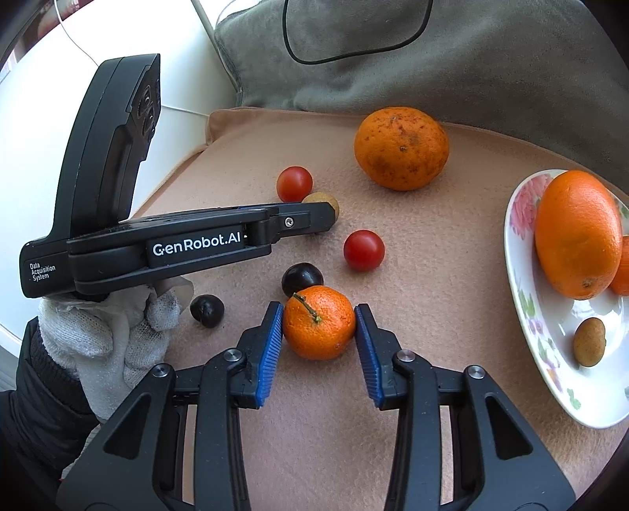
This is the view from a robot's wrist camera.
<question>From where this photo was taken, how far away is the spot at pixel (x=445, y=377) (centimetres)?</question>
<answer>6.7 centimetres.</answer>
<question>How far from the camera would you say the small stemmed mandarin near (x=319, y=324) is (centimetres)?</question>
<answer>10.3 centimetres.</answer>
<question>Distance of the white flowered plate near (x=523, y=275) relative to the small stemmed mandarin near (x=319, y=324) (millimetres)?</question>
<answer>106 millimetres.</answer>
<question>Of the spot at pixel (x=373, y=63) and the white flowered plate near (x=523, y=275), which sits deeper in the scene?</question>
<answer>The spot at pixel (x=373, y=63).</answer>
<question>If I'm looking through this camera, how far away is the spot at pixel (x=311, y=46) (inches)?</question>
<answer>7.8 inches.</answer>
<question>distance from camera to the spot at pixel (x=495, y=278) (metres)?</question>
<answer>0.115 metres.</answer>
